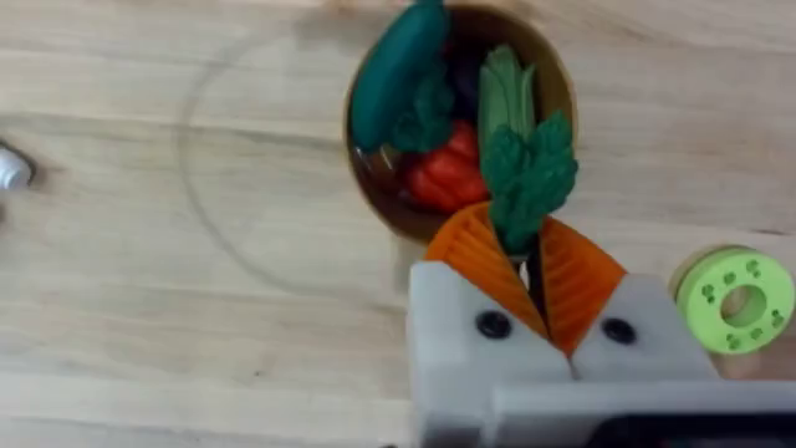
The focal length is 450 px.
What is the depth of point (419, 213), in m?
0.303
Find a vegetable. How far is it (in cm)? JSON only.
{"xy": [445, 186], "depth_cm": 28.7}
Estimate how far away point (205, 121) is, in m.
0.367
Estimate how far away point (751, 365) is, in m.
0.381
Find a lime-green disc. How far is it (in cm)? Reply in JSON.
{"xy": [734, 271], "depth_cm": 35.5}
